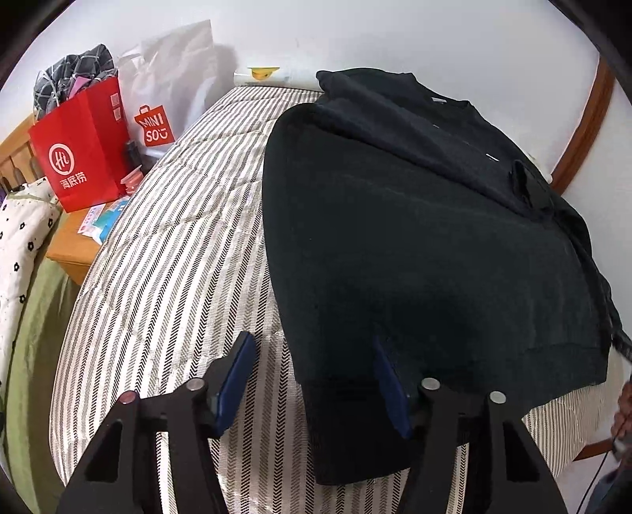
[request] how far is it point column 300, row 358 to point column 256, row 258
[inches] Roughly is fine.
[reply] Approximately 3in.
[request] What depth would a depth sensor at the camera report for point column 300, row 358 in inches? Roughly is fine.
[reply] Estimated at 4in.
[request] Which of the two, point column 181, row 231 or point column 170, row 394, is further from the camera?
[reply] Point column 181, row 231, by depth.
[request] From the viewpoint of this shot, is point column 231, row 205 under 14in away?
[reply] yes
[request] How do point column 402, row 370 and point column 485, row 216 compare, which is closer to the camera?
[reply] The closer one is point column 402, row 370.
